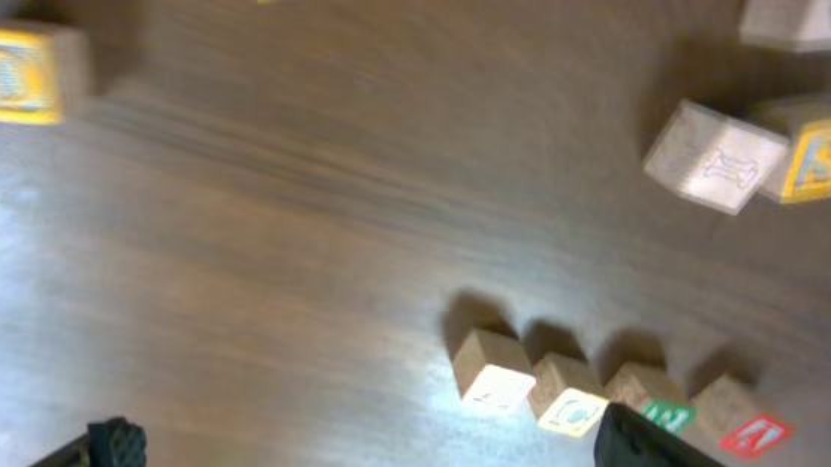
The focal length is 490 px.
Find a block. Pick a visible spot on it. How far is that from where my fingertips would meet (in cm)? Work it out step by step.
Where the fingertips would meet: pixel (349, 442), depth ≈ 9.5 cm
Block: pixel (714, 156), depth ≈ 18.9 cm
Forward = object depth − fingertip depth = 18.9 − 9.5 = 9.4 cm
Right of the fingertips ≈ 14.3 cm
Down from the fingertips ≈ -7.9 cm
Straight-line distance = √(forward² + right² + down²) = √(9.4² + 14.3² + (-7.9)²) = 18.8 cm
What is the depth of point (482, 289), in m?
0.256
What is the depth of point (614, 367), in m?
0.287
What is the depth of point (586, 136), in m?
0.215
